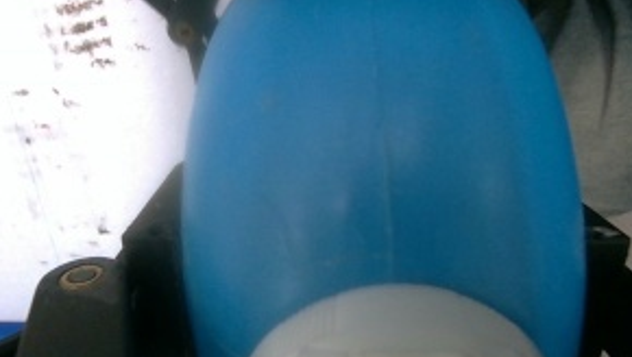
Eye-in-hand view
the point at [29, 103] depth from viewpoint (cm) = 28.9
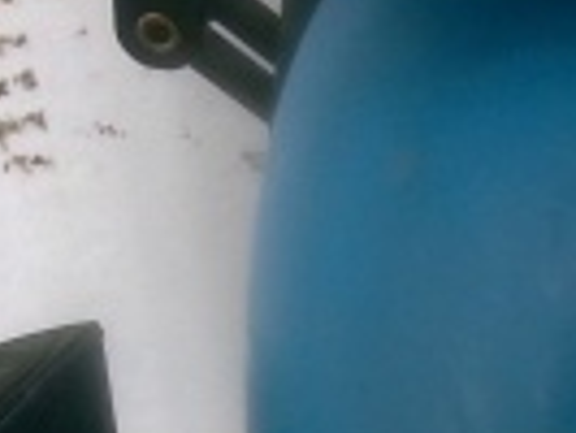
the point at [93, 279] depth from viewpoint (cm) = 29.9
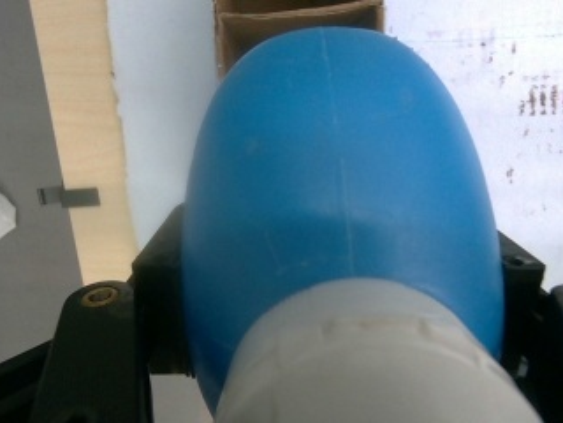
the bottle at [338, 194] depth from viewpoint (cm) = 6.6
